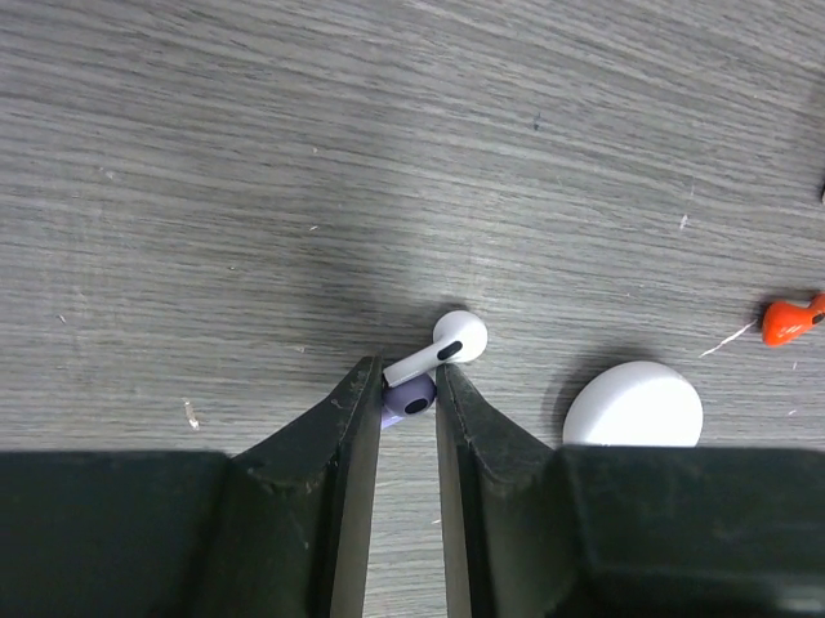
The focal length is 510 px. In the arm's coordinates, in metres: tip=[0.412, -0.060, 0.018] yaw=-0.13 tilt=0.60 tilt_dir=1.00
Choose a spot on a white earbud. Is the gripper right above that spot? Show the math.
White earbud: at (459, 334)
Spot straight below the gripper: (405, 368)
Gap right in the image ≈ 0.015 m
Gap up in the image ≈ 0.011 m
Image right, in the arm's axes = (cos(yaw), sin(yaw)) = (cos(-0.13), sin(-0.13)) = (0.992, -0.130)
Image up, in the arm's axes = (-sin(yaw), cos(yaw)) = (0.130, 0.992)
Move = gap right * image right + gap up * image up = 0.015 * (0.992, -0.130) + 0.011 * (0.130, 0.992) = (0.016, 0.009) m
Goal = tip + move = (0.412, -0.060) + (0.016, 0.009) = (0.428, -0.051) m
Length of the move = sqrt(0.016^2 + 0.009^2) = 0.018 m
Lined up (within 0.02 m)? 0.018 < 0.02, so yes
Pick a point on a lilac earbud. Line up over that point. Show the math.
Lilac earbud: at (407, 399)
Spot straight below the gripper: (405, 368)
Gap right in the image ≈ -0.002 m
Gap up in the image ≈ -0.005 m
Image right, in the arm's axes = (cos(yaw), sin(yaw)) = (cos(-0.13), sin(-0.13)) = (0.992, -0.130)
Image up, in the arm's axes = (-sin(yaw), cos(yaw)) = (0.130, 0.992)
Move = gap right * image right + gap up * image up = -0.002 * (0.992, -0.130) + (-0.005) * (0.130, 0.992) = (-0.003, -0.005) m
Goal = tip + move = (0.412, -0.060) + (-0.003, -0.005) = (0.409, -0.065) m
Length of the move = sqrt((-0.003)^2 + (-0.005)^2) = 0.006 m
Lined up before moving (within 0.02 m)? 0.006 < 0.02, so yes
